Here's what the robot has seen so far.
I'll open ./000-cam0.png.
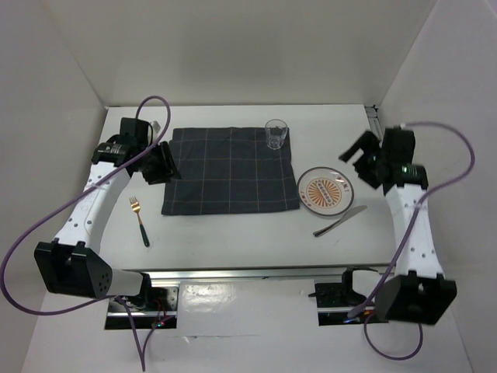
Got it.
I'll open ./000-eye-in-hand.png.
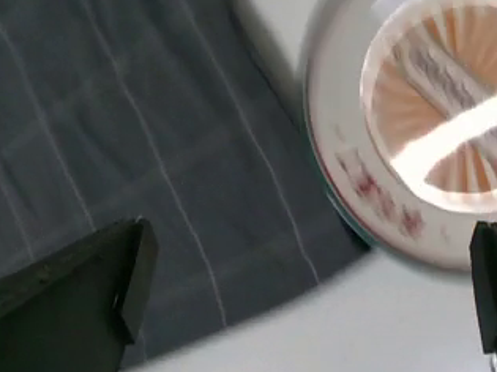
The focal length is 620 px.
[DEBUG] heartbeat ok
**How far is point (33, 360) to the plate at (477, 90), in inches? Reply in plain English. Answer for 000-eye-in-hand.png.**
11.2 in or so.

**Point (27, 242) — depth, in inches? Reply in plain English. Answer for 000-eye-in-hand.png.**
It's roughly 24.1 in from the lens.

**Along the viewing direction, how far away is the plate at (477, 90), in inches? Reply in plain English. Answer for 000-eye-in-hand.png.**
12.8 in, roughly.

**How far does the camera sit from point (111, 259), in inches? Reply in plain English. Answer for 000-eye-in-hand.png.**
5.3 in from the camera.

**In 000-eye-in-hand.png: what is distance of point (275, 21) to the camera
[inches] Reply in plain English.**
About 15.8 in from the camera.

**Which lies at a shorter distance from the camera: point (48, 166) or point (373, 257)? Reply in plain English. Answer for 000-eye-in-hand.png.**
Should be point (373, 257).

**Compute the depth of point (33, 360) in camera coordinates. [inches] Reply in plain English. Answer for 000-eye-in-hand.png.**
4.1 in or so.

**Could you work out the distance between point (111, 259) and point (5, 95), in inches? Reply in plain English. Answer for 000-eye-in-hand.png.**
The distance is about 19.2 in.

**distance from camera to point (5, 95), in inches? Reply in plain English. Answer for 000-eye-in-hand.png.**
Somewhere near 22.7 in.

